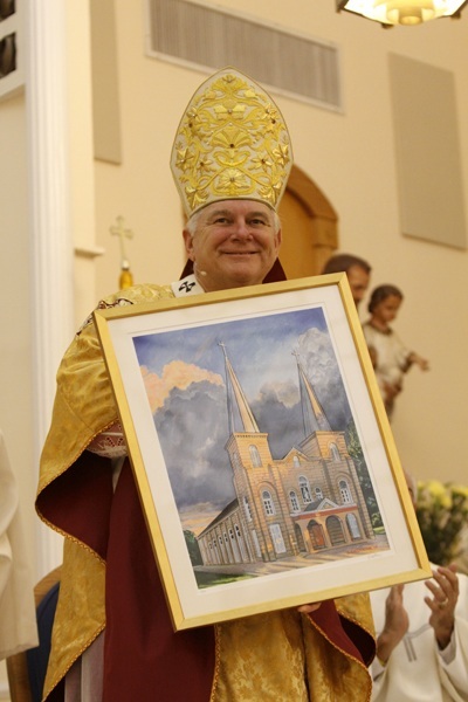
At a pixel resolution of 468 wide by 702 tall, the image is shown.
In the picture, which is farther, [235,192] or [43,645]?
[43,645]

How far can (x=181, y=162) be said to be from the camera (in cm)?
347

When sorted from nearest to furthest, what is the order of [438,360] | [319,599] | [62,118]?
1. [319,599]
2. [62,118]
3. [438,360]

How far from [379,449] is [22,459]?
3265 mm

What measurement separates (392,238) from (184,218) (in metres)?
2.42

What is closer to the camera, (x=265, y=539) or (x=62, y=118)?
(x=265, y=539)

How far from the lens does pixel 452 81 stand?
11844mm

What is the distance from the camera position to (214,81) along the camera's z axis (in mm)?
3441

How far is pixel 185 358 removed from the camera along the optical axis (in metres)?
2.88

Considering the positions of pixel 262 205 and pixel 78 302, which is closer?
pixel 262 205

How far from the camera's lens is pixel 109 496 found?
10.1 ft

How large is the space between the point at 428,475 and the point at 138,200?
3596 mm

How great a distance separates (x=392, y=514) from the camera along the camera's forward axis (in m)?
2.83

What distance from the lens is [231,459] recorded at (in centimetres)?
279

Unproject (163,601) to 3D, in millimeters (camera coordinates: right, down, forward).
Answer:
(-162, 573, 2887)

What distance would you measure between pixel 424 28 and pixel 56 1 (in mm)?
6465

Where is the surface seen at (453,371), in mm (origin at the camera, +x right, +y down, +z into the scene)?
(1957, 183, 11281)

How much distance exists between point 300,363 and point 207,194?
0.58 m

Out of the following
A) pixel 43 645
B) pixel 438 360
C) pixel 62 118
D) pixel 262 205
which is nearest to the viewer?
pixel 262 205

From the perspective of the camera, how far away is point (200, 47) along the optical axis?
9.94 metres

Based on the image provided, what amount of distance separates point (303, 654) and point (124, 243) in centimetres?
620

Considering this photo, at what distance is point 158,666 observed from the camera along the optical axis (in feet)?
9.21

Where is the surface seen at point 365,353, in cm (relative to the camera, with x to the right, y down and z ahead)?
(31, 1, 294)
